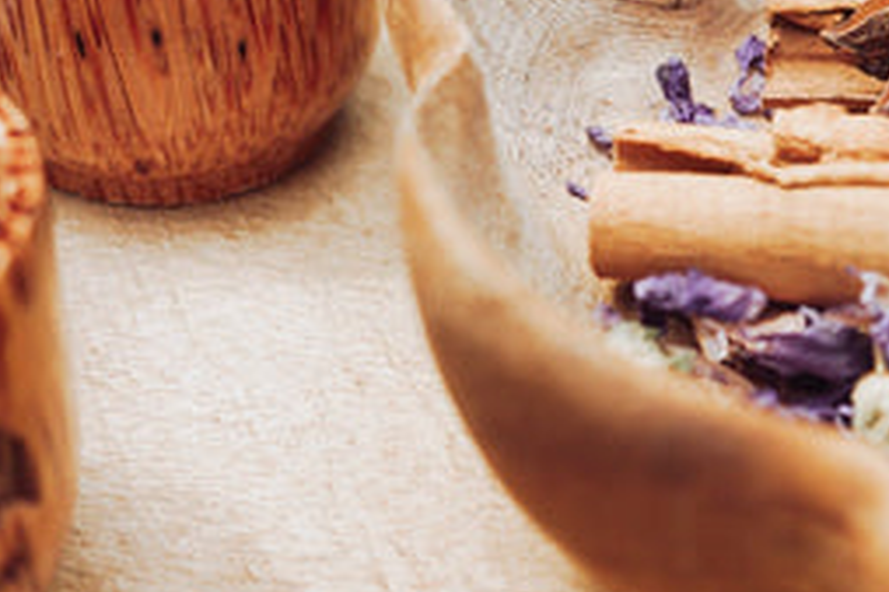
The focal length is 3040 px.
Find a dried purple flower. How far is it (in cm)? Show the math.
Pixel: (698, 299)
Endpoints: (631, 292), (768, 303)
Span in pixels = √((768 - 631)² + (303 - 292)²) = 137 px
Actual span ≈ 1.3 cm
Depth = focal length · actual span / span in pixels = 3040 · 1.3 / 137 = 28.8 cm
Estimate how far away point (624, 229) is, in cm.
29.1
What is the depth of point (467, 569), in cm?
28.6
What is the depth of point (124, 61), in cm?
31.8
